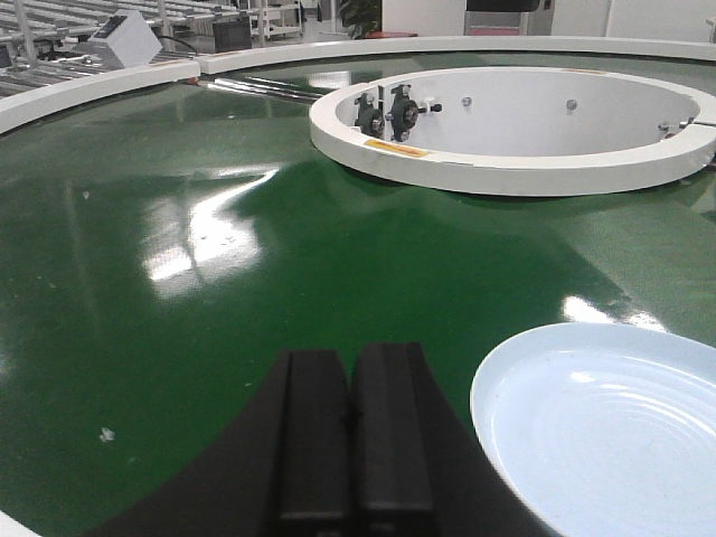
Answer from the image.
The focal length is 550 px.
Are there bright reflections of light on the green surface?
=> Yes, there are.
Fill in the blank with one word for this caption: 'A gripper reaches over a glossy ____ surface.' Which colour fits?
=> Green
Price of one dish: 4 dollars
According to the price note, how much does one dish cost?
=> 4 dollars
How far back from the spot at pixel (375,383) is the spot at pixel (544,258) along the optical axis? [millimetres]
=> 378 mm
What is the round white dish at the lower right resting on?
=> The green surface
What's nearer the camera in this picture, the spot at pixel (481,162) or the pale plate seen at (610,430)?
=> The pale plate seen at (610,430)
